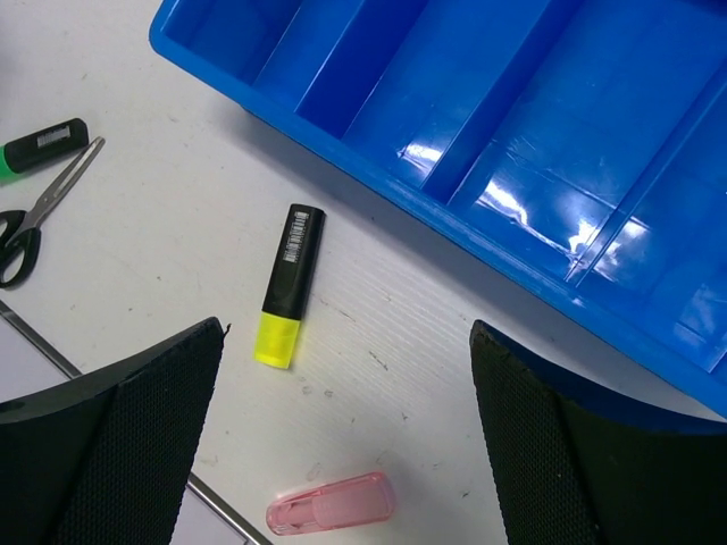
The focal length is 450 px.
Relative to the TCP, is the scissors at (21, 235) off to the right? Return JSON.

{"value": false}

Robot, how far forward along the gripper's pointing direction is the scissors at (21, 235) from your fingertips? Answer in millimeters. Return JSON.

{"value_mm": 177}

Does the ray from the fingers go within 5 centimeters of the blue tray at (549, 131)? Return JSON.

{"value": false}

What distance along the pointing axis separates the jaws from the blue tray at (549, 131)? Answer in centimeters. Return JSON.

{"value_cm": 14.1}

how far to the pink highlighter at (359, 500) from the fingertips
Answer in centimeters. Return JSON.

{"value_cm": 16.5}

